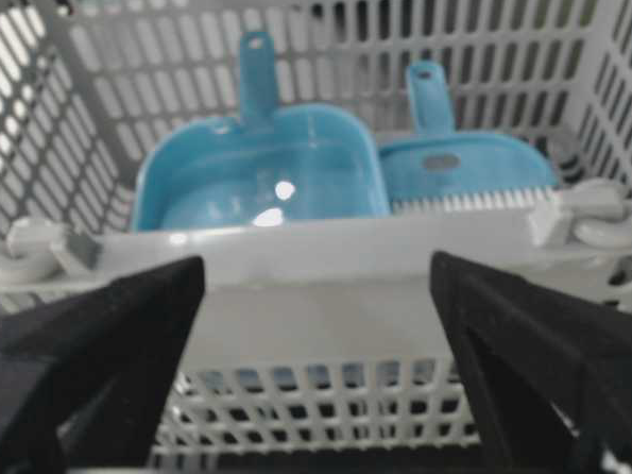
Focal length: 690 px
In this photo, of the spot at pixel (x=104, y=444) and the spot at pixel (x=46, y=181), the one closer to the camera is the spot at pixel (x=104, y=444).
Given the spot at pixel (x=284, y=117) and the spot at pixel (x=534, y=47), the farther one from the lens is the spot at pixel (x=534, y=47).
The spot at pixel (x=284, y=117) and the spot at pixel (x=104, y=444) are 32.7 centimeters apart.
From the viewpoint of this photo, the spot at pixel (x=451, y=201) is 41.0 centimeters away.
